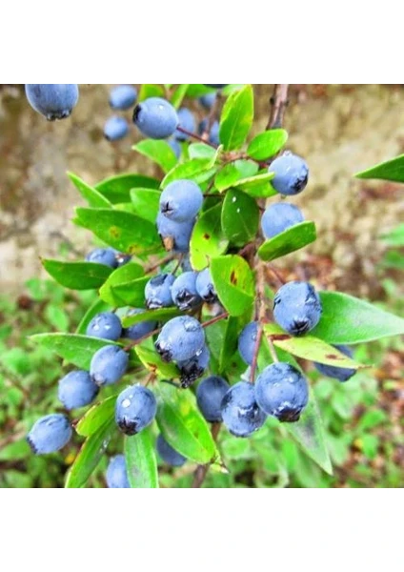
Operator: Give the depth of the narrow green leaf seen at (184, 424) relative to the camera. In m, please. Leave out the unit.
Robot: 0.197
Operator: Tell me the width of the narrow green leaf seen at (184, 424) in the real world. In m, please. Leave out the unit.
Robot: 0.008
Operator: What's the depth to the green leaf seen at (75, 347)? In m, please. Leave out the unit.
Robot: 0.201
